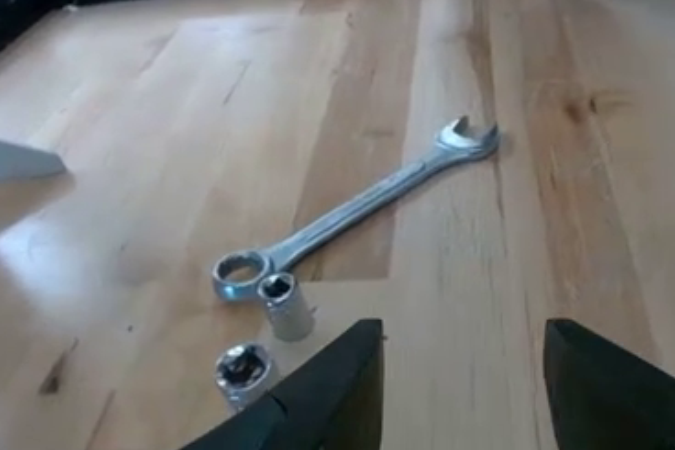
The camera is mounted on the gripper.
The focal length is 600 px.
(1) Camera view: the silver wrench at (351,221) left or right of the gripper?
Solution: left
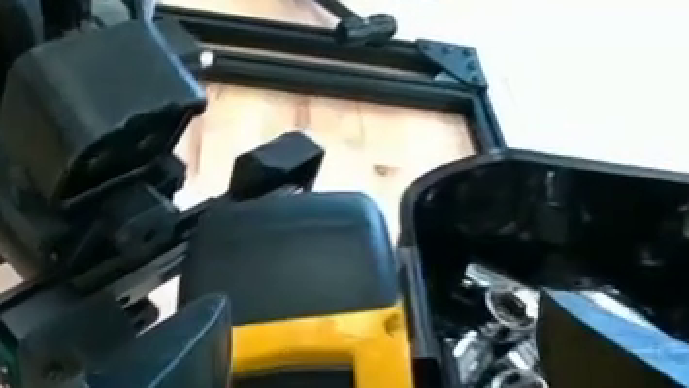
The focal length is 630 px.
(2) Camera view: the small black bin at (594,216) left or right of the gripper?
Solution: right
